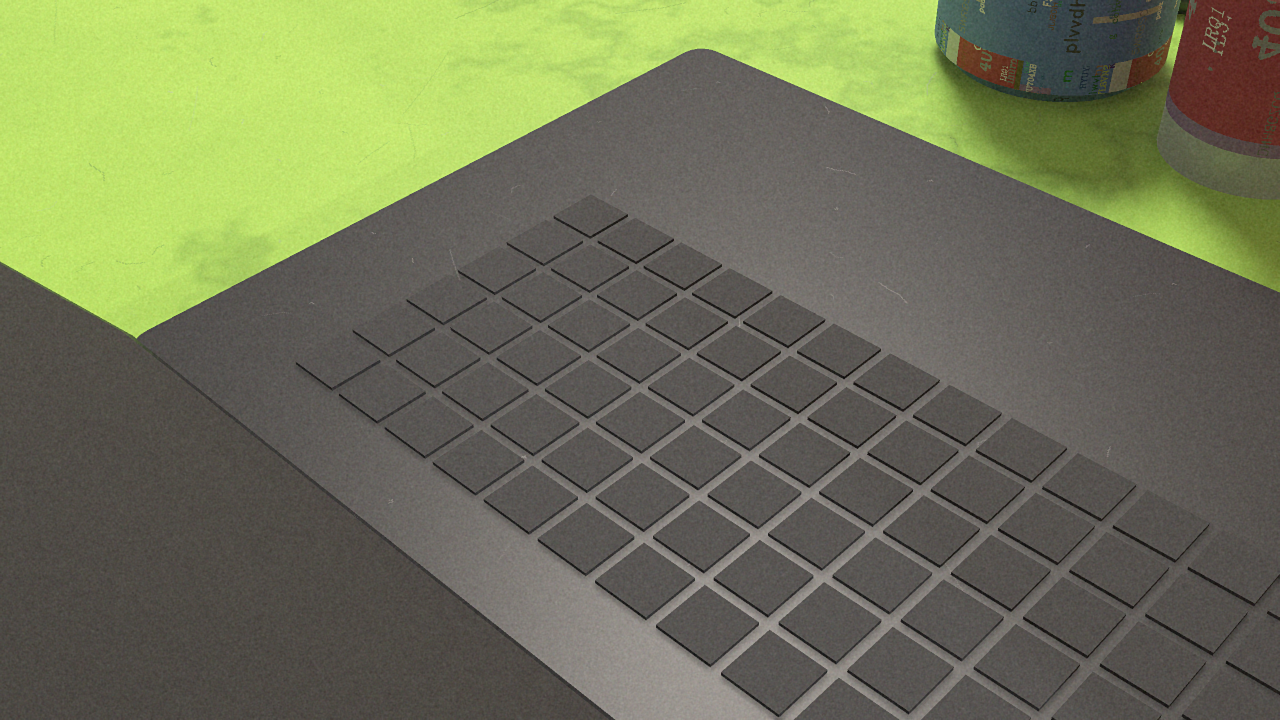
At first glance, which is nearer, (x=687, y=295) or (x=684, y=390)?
(x=684, y=390)

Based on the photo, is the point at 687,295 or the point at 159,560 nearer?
the point at 159,560

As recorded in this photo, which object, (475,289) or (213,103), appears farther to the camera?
(213,103)

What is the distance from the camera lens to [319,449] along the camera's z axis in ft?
1.22

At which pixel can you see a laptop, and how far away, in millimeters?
(660, 449), 368 millimeters

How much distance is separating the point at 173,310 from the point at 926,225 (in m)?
0.23

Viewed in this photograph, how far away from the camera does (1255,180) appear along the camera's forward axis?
1.543 ft

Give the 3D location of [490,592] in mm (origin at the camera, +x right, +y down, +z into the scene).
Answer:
(-34, 52, 334)

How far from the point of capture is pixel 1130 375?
0.39 metres

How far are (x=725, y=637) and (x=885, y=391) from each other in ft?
0.30

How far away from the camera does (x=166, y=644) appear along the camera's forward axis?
14.3 centimetres

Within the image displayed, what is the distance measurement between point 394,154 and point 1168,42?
274 millimetres

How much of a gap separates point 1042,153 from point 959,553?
0.20 m

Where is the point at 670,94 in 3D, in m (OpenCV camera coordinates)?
(0.010, -0.091, 0.507)

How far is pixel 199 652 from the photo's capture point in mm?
148

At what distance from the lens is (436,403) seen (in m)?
0.38

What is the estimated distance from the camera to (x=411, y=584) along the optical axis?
0.969 ft

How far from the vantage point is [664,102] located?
0.50 metres
